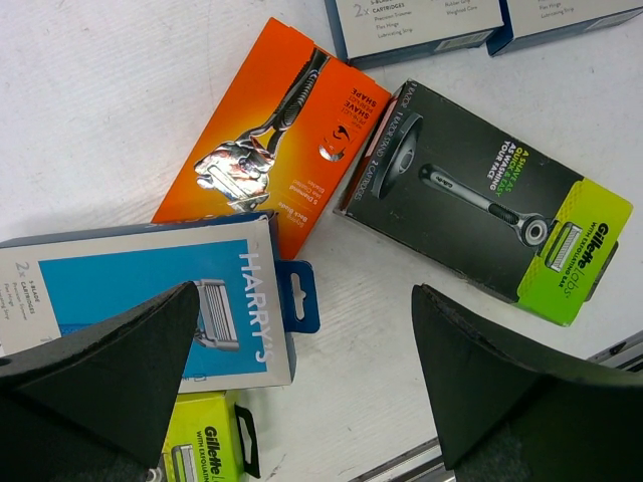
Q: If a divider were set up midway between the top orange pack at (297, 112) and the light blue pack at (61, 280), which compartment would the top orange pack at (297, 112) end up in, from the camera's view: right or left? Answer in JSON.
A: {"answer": "right"}
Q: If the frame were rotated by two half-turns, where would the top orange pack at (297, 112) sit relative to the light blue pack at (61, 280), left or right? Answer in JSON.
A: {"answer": "right"}
